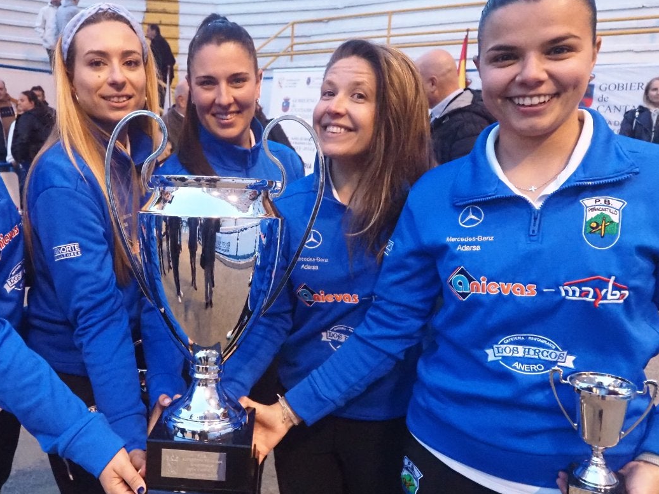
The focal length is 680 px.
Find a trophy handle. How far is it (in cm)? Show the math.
Location: (282, 187)
Endpoints: (263, 313), (300, 119)
Span in pixels = √((300 − 263)² + (313 − 119)²) = 197 px
Real span ≈ 31.4 cm
Depth = focal length × real span / span in pixels = 680 × 31.4 / 197 = 108.4 cm
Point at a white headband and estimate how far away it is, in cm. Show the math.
Location: (91, 12)
Endpoints: (64, 28), (138, 23)
Span in pixels = √((138 − 64)² + (28 − 23)²) = 74 px
Real span ≈ 12.7 cm
Depth = focal length × real span / span in pixels = 680 × 12.7 / 74 = 116.7 cm
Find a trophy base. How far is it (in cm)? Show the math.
Location: (203, 468)
Endpoints: (148, 468), (261, 471)
Span in pixels = √((261 − 148)² + (471 − 468)²) = 113 px
Real span ≈ 15.3 cm
Depth = focal length × real span / span in pixels = 680 × 15.3 / 113 = 92.1 cm
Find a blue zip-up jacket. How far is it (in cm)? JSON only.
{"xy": [552, 311], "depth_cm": 86.4}
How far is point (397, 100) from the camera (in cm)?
109.1
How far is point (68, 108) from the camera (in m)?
1.10
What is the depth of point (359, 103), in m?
1.09
